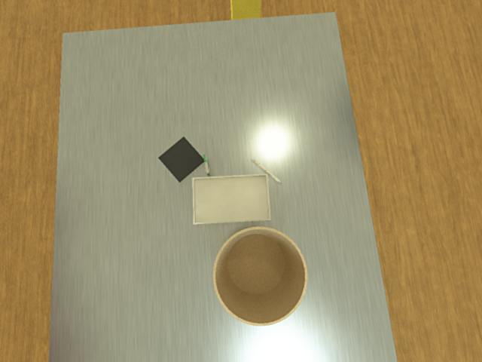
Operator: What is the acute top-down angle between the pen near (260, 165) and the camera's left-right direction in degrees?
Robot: ~41°
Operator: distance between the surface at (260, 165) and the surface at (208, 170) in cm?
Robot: ~14.3 cm
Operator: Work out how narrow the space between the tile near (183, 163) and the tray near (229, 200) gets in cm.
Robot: ~1.7 cm
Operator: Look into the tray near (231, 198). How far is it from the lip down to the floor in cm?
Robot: ~1.4 cm
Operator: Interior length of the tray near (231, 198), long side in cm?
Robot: ~19.5 cm
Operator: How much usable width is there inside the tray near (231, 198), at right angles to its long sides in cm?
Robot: ~11.6 cm
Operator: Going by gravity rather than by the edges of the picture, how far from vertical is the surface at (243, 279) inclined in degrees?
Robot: ~90°
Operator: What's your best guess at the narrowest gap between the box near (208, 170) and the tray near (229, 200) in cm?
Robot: ~0.6 cm
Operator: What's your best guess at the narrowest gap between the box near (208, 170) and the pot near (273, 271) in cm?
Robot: ~17.5 cm
